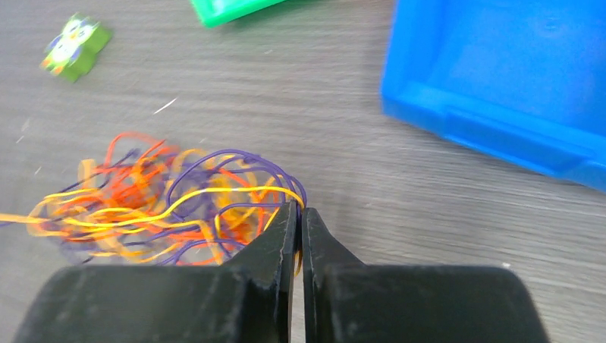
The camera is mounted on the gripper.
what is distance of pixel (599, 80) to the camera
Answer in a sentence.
Pixel (599, 80) is at a depth of 214 mm.
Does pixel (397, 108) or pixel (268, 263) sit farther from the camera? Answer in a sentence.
Ranking pixel (397, 108) and pixel (268, 263) by depth, the farther comes out as pixel (397, 108).
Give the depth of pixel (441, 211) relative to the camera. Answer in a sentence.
From where the picture was taken, pixel (441, 211) is about 221 mm away.
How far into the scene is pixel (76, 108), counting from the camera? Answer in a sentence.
Along the camera's viewing axis, pixel (76, 108) is 354 mm out.
